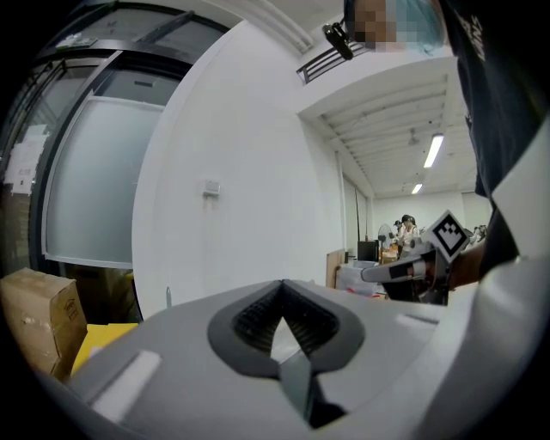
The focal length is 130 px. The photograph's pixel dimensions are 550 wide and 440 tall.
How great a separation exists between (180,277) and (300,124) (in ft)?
5.94

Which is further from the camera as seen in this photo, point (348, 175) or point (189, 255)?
point (348, 175)

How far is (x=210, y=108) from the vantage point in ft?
2.12

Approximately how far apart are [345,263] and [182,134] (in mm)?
2237

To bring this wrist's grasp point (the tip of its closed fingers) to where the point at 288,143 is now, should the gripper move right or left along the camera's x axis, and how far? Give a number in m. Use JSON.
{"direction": "right", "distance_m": 0.103}

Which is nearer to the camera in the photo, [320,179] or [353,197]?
[320,179]

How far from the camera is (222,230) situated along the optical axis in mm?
696

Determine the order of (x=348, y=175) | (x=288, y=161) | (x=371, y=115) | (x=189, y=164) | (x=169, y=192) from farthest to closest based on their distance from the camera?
1. (x=348, y=175)
2. (x=371, y=115)
3. (x=288, y=161)
4. (x=189, y=164)
5. (x=169, y=192)

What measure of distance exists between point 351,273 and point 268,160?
1.61 metres

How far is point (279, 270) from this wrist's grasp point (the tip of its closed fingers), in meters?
0.93

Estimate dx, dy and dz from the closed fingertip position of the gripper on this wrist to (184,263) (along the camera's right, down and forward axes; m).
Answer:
(-0.464, 0.168, 0.432)

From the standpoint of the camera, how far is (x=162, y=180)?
49.3 cm

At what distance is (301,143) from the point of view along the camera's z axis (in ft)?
4.28

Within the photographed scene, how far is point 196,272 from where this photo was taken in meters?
0.58

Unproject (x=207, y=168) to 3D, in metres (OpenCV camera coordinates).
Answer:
(-0.388, -0.279, 0.650)

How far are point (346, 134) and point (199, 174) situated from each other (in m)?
2.32

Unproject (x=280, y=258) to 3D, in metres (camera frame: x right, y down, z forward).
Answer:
(0.029, 0.310, 0.985)

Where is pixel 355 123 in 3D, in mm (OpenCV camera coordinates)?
(1214, -1478, 1554)

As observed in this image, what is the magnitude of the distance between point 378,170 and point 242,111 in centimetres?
381.9

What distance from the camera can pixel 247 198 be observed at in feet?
2.68

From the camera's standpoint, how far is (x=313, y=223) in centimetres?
133.3

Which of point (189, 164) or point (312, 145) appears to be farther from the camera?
point (312, 145)

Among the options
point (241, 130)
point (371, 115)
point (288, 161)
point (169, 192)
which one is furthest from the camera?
point (371, 115)

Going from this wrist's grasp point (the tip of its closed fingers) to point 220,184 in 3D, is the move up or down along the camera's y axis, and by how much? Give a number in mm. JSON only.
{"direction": "up", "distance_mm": 252}

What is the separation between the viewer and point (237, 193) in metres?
0.78

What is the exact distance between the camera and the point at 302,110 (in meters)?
1.25

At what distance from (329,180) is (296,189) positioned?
0.84 meters
